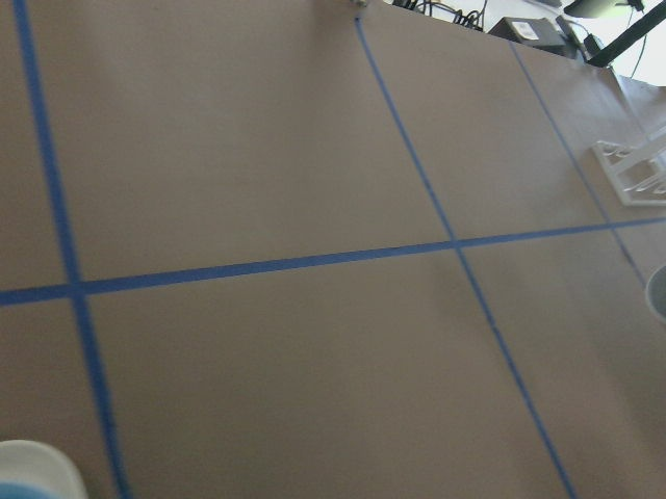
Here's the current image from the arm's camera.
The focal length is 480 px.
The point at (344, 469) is 0 centimetres above the work surface.
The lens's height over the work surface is 37 centimetres.
